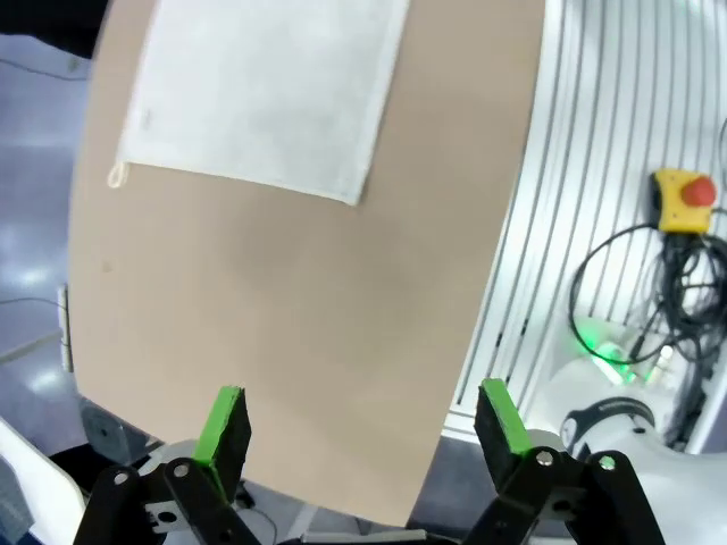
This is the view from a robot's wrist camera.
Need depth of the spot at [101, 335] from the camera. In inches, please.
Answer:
22
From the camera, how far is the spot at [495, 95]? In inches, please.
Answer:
14
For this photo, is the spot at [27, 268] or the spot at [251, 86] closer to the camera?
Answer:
spot at [251, 86]
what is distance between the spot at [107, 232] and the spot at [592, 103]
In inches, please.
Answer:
27
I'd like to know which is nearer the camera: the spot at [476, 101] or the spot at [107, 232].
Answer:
spot at [476, 101]
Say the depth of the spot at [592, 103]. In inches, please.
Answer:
18
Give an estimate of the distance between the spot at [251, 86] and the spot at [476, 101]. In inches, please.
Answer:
10
